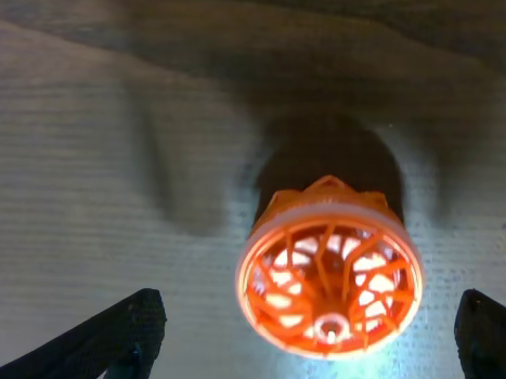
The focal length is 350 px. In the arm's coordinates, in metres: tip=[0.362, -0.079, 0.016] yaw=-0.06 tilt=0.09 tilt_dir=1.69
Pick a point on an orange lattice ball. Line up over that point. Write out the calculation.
Orange lattice ball: at (329, 266)
Spot straight below the gripper: (300, 309)
Offset right in the image: about 0.007 m
Offset up in the image: about 0.015 m
Image right, in the arm's axes = (cos(yaw), sin(yaw)) = (cos(-0.06), sin(-0.06)) = (0.998, -0.060)
Image up, in the arm's axes = (-sin(yaw), cos(yaw)) = (0.060, 0.998)
Move = offset right * image right + offset up * image up = 0.007 * (0.998, -0.060) + 0.015 * (0.060, 0.998) = (0.008, 0.015) m
Goal = tip + move = (0.362, -0.079) + (0.008, 0.015) = (0.370, -0.064) m
Length of the move = sqrt(0.008^2 + 0.015^2) = 0.017 m
Lined up before moving (within 0.02 m)? 0.017 < 0.02, so yes
